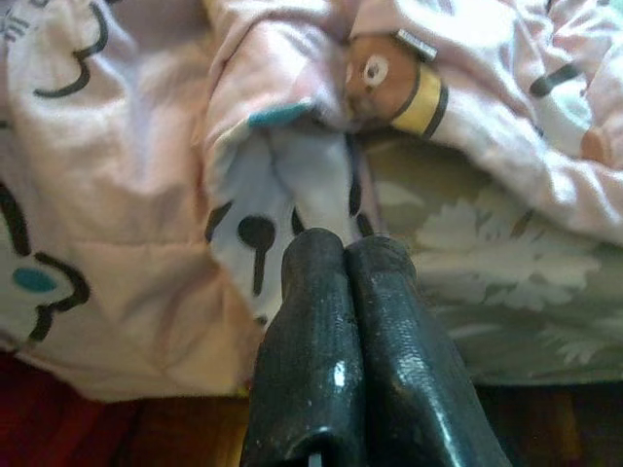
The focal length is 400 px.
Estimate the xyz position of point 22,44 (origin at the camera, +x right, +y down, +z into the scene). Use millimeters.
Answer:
(-154, -101, 206)

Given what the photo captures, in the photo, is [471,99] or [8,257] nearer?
[471,99]

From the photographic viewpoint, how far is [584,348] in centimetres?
27.7

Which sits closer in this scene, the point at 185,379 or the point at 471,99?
the point at 471,99

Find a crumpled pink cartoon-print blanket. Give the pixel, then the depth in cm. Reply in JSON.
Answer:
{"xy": [127, 195], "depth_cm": 20.4}

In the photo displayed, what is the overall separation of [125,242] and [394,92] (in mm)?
160

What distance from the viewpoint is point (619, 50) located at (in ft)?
0.770

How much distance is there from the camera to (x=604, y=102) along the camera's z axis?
224mm

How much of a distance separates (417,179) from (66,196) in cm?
19.5

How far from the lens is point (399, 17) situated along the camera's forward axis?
0.174 metres

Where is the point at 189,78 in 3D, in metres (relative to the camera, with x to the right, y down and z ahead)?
(-0.073, -0.092, 0.229)

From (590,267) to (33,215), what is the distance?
33.5cm

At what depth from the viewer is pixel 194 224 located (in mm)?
208

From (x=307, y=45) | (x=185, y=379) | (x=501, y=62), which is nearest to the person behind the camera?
(x=307, y=45)

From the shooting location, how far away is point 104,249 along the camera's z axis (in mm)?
216

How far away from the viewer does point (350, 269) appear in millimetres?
80

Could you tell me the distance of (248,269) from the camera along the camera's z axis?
0.599ft

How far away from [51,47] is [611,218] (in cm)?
31.0
